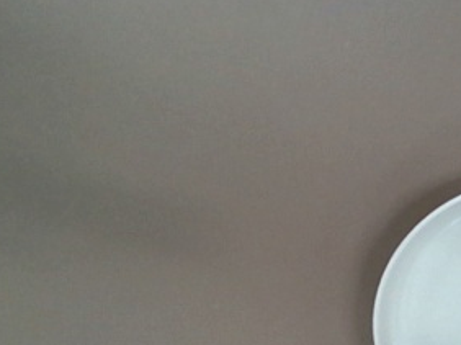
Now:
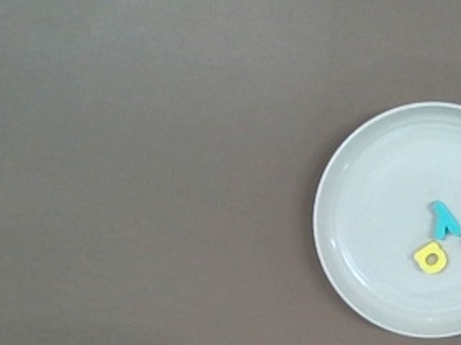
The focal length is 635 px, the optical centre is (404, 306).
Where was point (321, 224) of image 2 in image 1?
[384, 299]
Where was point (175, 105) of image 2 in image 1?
[220, 109]
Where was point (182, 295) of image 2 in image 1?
[190, 341]
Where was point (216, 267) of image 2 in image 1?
[239, 317]
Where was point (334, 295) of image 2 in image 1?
out of view
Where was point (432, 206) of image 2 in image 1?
out of view
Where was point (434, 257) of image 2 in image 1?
out of view
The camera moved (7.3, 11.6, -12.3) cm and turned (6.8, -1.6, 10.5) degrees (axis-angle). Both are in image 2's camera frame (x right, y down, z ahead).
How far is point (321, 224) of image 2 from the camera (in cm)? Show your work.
In image 1: (384, 299)
Lens distortion: small
Without the rotation = (384, 299) rotated by (-6.8, 1.6, -10.5) degrees = (408, 376)
Shift in y = 376 − 224 = 152 px
Pixels from centre = 376 − 306 = 70 px
Depth = (focal length × move down − pixels from centre × move ahead) ÷ shift = (635 × 11.6 − 70 × (-12.3)) ÷ 152 = (7366 − (-861)) ÷ 152 = 8227 ÷ 152 = 54.1 cm
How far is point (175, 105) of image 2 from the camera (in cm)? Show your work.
In image 1: (220, 109)
Lens distortion: small
Without the rotation = (220, 109) rotated by (-6.8, 1.6, -10.5) degrees = (219, 223)
Shift in y = 223 − 105 = 118 px
Pixels from centre = 223 − 306 = -83 px
Depth = (focal length × move down − pixels from centre × move ahead) ÷ shift = (635 × 11.6 − (-83) × (-12.3)) ÷ 118 = (7366 − 1020.9) ÷ 118 = 6345.1 ÷ 118 = 53.8 cm
